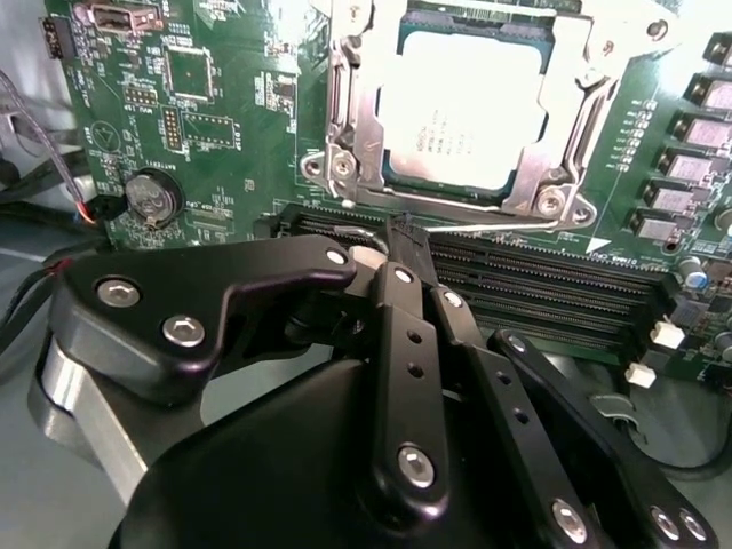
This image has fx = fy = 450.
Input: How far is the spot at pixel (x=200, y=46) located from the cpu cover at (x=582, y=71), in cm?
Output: 12 cm
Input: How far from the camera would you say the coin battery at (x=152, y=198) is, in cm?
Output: 18 cm
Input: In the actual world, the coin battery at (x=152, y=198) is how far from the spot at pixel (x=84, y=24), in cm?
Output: 6 cm
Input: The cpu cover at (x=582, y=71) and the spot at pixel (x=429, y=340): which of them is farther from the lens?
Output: the cpu cover at (x=582, y=71)
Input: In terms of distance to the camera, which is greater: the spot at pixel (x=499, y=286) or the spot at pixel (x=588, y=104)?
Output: the spot at pixel (x=499, y=286)
